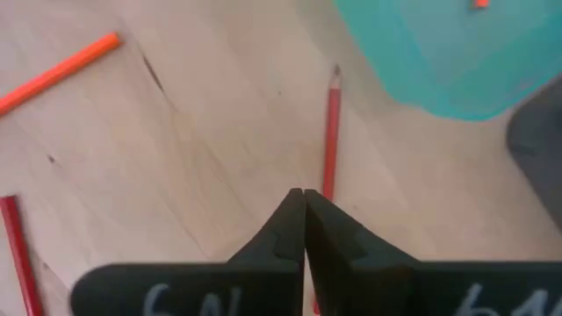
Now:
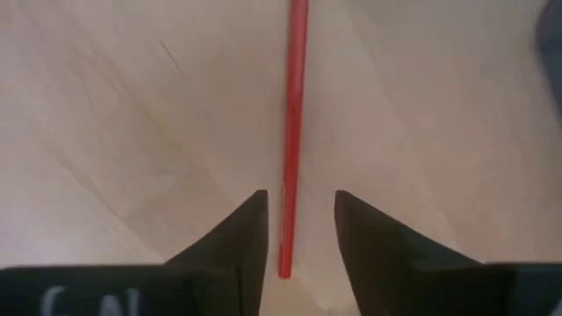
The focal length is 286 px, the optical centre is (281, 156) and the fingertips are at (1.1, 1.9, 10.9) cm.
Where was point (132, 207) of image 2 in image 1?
[216, 247]
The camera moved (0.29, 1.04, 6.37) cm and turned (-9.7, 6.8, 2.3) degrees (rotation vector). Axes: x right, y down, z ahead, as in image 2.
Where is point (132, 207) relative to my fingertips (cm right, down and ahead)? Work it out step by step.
Match in image 1: (216, 247)
Lens distortion: small
Corrected for the turn = (216, 247) rotated by (9.7, -6.8, -2.3) degrees = (185, 201)
Shift in x = 185 - 132 = 53 px
Pixels from centre = 185 - 281 = -96 px
Depth = (focal length * move right - pixels from centre * move ahead) / shift = (286 * 0.29 - (-96) * 6.37) / 53 = (82.94 - (-611.52)) / 53 = 694.46 / 53 = 13.1 cm
Right of the camera = (x - centre x) * depth / focal length = (132 - 281) * 13.1 / 286 = -6.8 cm
Down from the camera = (y - centre y) * depth / focal length = (207 - 156) * 13.1 / 286 = 2.3 cm
From the fingertips = (right, down, depth) - fingertips = (-6.8, 2.3, 13.1) - (1.1, 1.9, 10.9) = (-7.9, 0.4, 2.2) cm
Would the fingertips close on that exact spot? no
